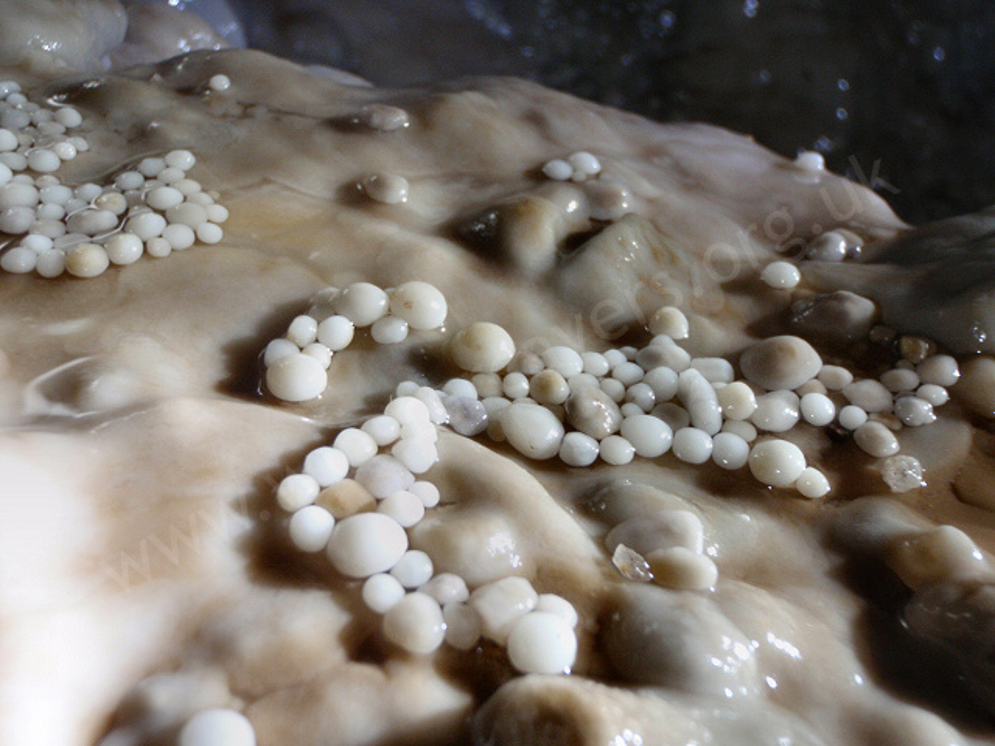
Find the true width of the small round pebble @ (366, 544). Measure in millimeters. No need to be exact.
~8 millimetres
